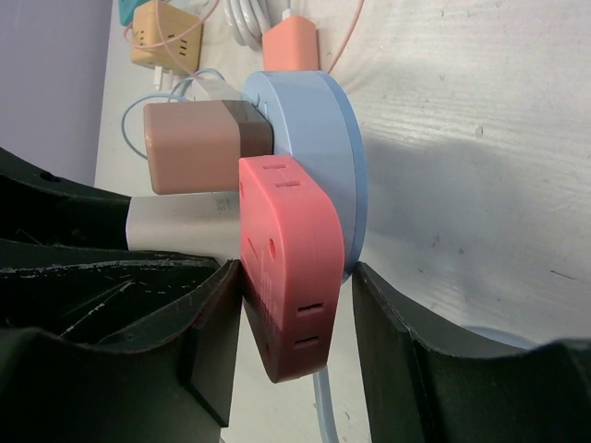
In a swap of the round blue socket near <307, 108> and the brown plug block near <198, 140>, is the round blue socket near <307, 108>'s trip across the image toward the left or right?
left

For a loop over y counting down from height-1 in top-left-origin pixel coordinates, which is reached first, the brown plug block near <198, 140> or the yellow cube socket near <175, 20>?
the brown plug block

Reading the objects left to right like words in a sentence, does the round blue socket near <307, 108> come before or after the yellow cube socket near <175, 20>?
after

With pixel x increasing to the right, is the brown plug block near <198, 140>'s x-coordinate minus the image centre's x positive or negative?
negative

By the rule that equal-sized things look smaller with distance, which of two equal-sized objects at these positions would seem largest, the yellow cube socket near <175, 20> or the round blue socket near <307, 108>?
the round blue socket

